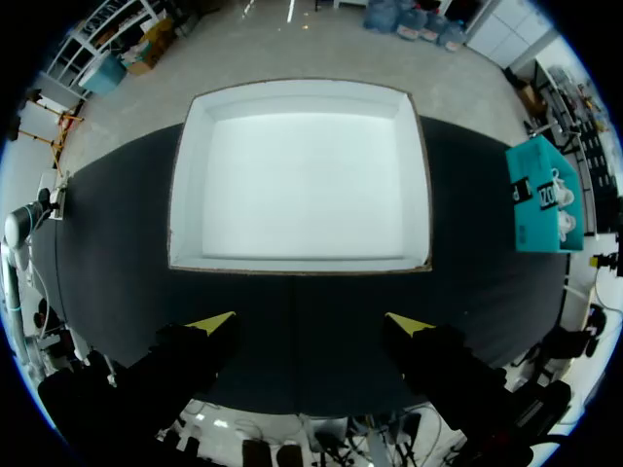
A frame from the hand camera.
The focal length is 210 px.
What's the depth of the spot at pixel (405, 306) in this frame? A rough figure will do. 35 centimeters.
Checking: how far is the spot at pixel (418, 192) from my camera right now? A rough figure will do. 28 centimeters.
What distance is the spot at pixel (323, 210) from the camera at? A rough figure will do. 35 centimeters.
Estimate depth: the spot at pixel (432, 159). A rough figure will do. 35 centimeters.
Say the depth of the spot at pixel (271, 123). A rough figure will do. 35 centimeters.
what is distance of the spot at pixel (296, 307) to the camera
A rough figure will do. 35 centimeters.
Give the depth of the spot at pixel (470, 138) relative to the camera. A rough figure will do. 35 centimeters.
